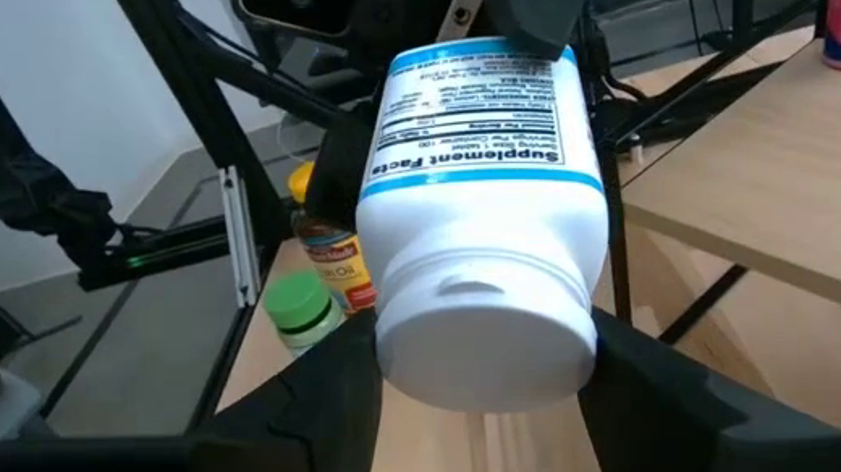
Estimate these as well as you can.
Prompt: Need depth of the white cap located at <484, 328> from the camera.
A. 0.082 m B. 0.117 m
Response: A. 0.082 m

Prompt: I want to know how far the white cap located at <484, 328> is from the white bottle located at <484, 228>.
Response: 0.017 m

Prompt: How much is the width of the white bottle?
A. 0.022 m B. 0.087 m C. 0.044 m D. 0.172 m
Response: C. 0.044 m

Prompt: To pick up the white cap located at <484, 328>, how wide is it across?
A. 0.013 m B. 0.008 m C. 0.035 m D. 0.021 m
Response: C. 0.035 m

Prompt: What's the biggest dimension of the white bottle?
A. 0.076 m B. 0.144 m
Response: A. 0.076 m

